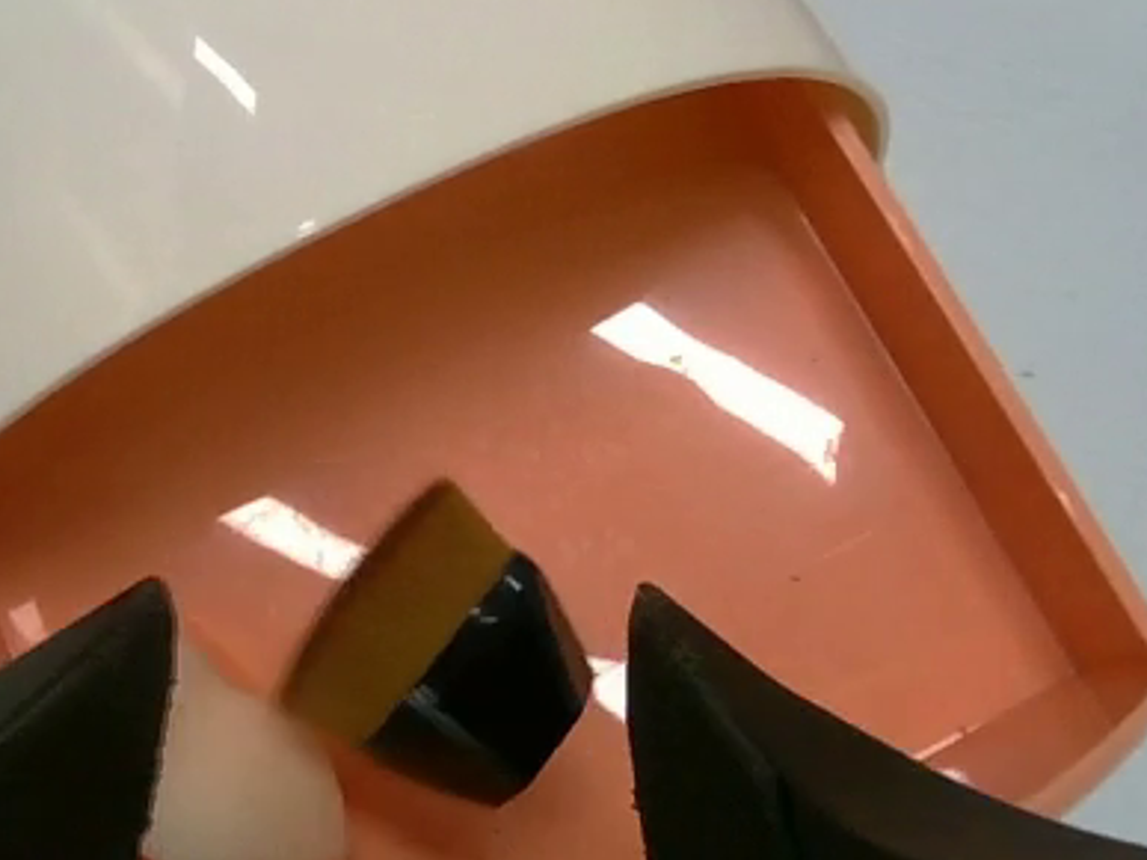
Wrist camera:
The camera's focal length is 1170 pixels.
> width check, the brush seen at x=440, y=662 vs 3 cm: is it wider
yes
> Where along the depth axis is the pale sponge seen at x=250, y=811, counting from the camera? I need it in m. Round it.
0.19 m
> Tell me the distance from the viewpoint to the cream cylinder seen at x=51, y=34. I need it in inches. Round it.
7 in
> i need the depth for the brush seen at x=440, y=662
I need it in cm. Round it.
17 cm
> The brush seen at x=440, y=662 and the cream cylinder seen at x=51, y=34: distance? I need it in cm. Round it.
11 cm
